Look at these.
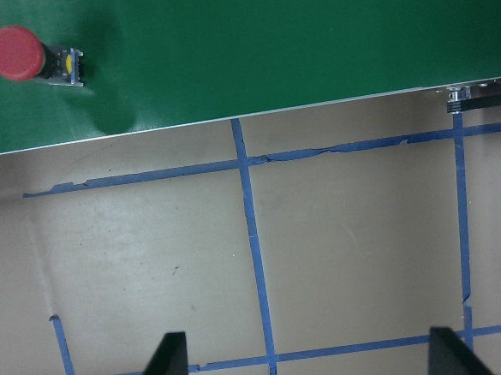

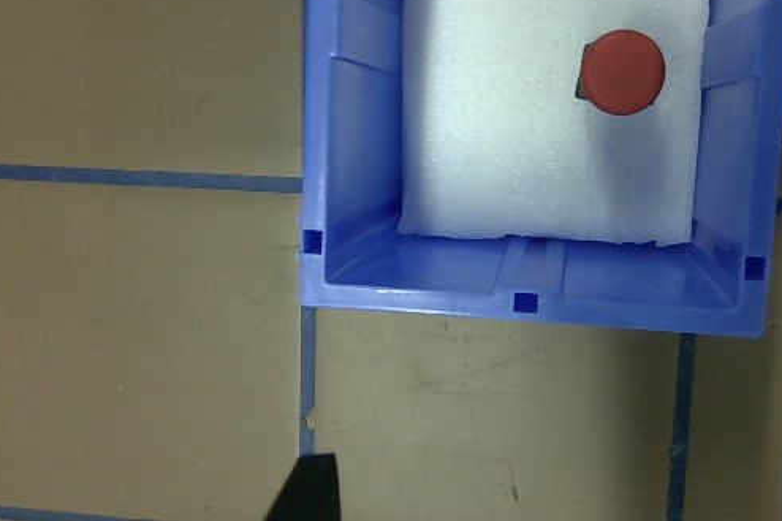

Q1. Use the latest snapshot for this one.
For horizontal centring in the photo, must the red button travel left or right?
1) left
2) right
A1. 1

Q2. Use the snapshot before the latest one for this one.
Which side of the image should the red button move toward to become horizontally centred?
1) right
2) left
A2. 1

